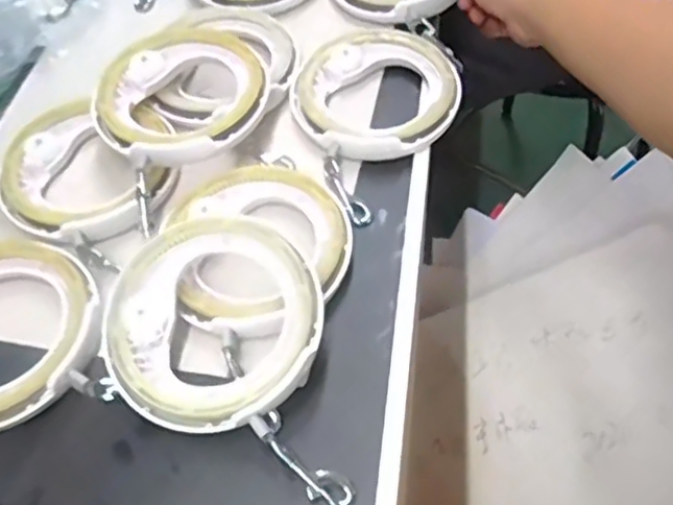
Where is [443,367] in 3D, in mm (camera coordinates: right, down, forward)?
(147, 158, 947)

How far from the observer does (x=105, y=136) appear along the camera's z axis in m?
0.517

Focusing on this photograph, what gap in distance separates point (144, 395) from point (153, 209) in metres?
0.156

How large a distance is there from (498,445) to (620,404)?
0.572ft

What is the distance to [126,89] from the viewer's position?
54.0 cm

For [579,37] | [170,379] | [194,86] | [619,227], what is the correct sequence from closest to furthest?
1. [170,379]
2. [579,37]
3. [194,86]
4. [619,227]

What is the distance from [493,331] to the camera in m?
0.899

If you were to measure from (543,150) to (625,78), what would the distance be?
110.2 centimetres

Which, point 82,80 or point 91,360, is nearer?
point 91,360

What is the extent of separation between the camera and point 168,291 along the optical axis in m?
0.437

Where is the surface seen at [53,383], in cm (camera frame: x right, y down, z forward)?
(-17.3, 8.0, 43.2)

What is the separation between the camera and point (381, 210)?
0.506 metres

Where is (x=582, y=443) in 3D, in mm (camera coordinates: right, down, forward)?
(294, 228, 822)

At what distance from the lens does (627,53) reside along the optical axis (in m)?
0.419

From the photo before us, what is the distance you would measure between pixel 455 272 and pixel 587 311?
197mm

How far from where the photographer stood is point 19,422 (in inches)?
16.92

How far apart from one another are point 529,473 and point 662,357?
0.227 metres

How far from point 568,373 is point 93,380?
23.16 inches

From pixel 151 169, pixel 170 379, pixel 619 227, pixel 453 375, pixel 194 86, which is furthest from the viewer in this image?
pixel 453 375

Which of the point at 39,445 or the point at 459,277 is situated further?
the point at 459,277

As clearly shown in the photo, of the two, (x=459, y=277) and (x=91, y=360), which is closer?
(x=91, y=360)

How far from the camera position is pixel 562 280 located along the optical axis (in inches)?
32.74

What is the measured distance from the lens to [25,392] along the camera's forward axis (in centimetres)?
43.0
